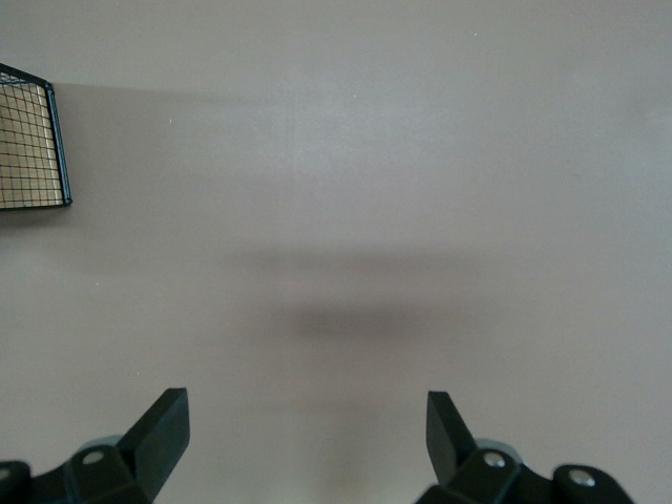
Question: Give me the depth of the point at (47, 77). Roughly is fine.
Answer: 20 inches

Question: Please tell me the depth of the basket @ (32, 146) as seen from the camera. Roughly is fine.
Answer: 20 inches

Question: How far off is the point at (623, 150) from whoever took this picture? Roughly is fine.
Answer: 20 inches

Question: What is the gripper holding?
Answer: The gripper isn't holding anything.

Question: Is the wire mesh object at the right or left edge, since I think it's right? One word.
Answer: Left

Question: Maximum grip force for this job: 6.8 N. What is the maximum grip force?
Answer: 6.8 N

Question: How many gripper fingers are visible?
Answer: Two fingers

